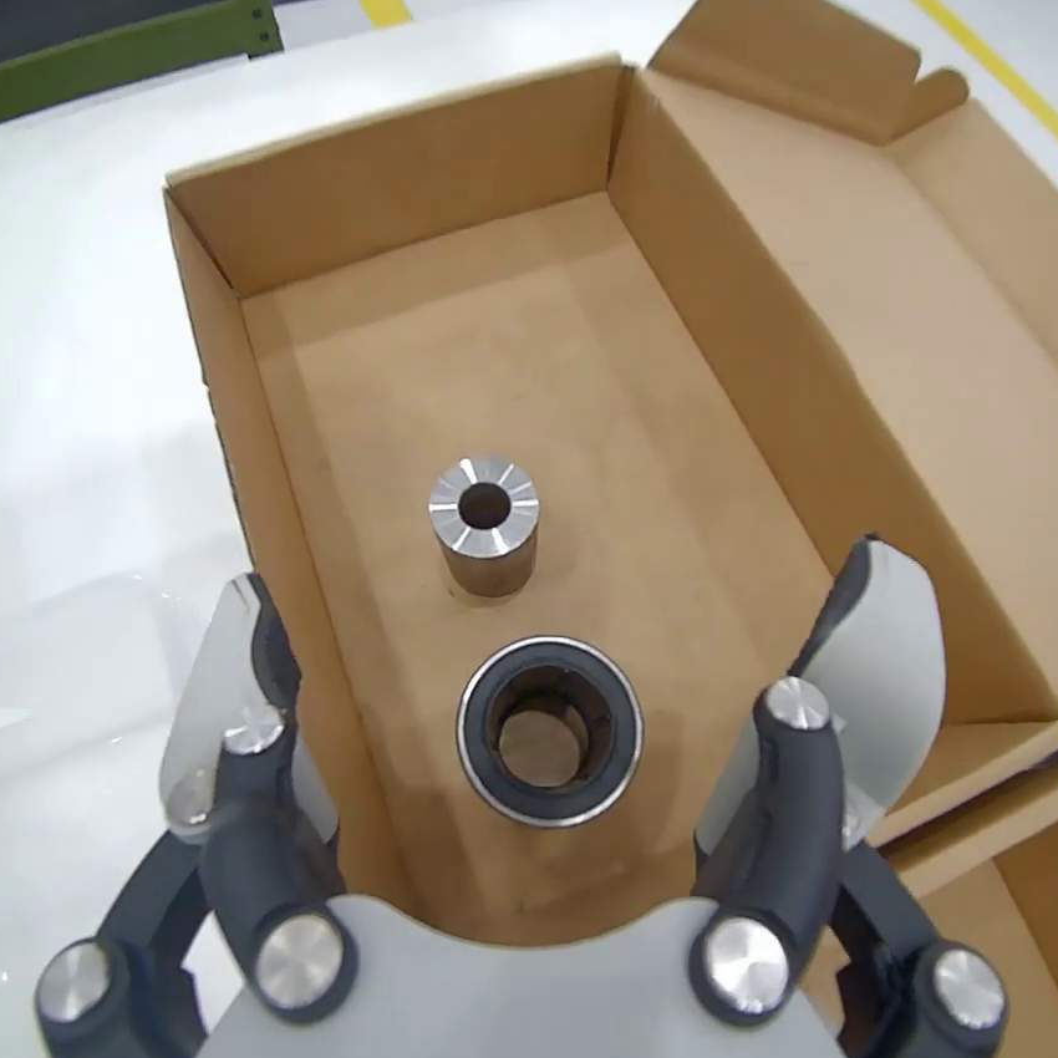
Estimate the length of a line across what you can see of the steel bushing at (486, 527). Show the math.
Actual size ≈ 3.4 cm
Endpoints: (433, 527), (537, 527)
Size in pixels = 537 - 433 = 104 px
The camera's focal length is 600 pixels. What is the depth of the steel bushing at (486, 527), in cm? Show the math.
Distance from the camera = focal length * actual size / size in pixels = 600 * 3.4 / 104 = 19.6 cm
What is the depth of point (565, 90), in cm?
25.8
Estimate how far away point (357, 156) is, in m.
0.25
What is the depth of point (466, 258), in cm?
29.7
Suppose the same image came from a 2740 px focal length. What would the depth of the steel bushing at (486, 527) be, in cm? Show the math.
Distance from the camera = focal length * actual size / size in pixels = 2740 * 3.4 / 104 = 89.6 cm
